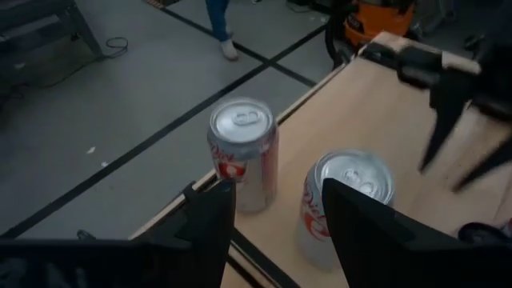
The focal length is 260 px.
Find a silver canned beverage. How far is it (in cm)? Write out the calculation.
Position in the image: (242, 131)
Edge pixels: (211, 154), (277, 154)
Size in the image = 277 − 211 = 66 px
True size ≈ 5.9 cm
Distance from the camera = focal length × true size ÷ size in the image = 260 × 5.9 ÷ 66 = 23.2 cm
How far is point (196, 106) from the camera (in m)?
1.860
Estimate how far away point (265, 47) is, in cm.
235.5
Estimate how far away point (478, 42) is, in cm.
226.0
